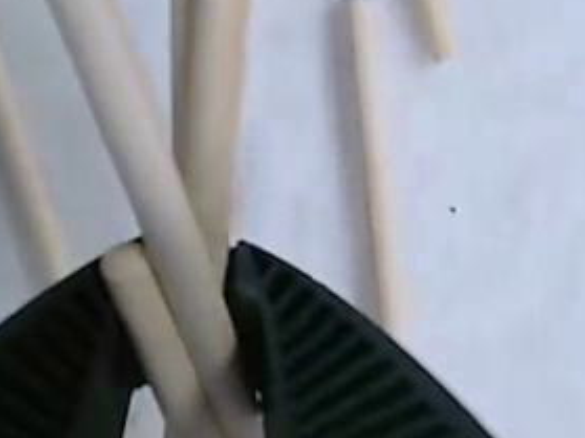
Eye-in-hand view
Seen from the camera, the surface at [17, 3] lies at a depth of 6.5 in.
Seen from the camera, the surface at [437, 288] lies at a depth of 6.8 in.
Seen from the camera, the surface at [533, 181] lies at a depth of 6.7 in.
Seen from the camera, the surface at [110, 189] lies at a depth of 6.7 in.
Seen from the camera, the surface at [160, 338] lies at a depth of 4.9 in.
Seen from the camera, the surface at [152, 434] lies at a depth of 6.6 in.
